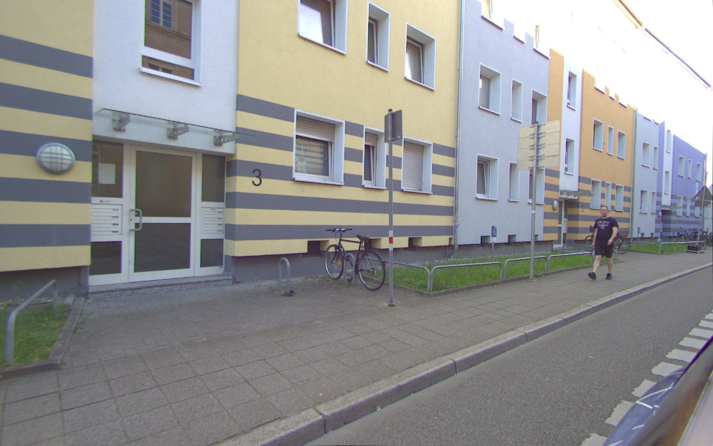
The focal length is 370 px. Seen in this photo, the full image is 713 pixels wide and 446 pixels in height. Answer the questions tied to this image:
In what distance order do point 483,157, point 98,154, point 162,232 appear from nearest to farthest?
point 98,154 → point 162,232 → point 483,157

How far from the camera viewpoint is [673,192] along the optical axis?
24.8m

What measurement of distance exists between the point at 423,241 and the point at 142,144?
695 centimetres

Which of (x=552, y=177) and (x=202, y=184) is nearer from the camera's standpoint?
(x=202, y=184)

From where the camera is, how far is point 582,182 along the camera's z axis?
54.2 feet

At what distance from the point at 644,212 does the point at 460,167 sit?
1793cm

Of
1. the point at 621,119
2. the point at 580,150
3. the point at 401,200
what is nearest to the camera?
the point at 401,200

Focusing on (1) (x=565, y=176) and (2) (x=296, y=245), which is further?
(1) (x=565, y=176)

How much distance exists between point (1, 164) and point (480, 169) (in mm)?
12232

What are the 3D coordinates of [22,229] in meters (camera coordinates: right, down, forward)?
(-4.16, 0.13, 4.67)

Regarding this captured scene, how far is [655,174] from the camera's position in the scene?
22747 millimetres

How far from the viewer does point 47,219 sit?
4829 millimetres

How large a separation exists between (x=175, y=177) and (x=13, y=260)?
12.1ft

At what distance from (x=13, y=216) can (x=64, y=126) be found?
126cm

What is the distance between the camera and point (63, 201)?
4.91 meters

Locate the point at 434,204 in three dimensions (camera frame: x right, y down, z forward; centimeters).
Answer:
(231, -40, 1031)

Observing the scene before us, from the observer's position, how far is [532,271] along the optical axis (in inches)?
340

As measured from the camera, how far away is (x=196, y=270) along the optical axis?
6.53 metres

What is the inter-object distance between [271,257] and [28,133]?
398 cm

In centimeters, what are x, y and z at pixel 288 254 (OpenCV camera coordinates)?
(-127, 69, 744)

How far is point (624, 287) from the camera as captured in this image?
7823mm

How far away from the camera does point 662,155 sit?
23.5 m

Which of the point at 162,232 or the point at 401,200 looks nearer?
the point at 162,232
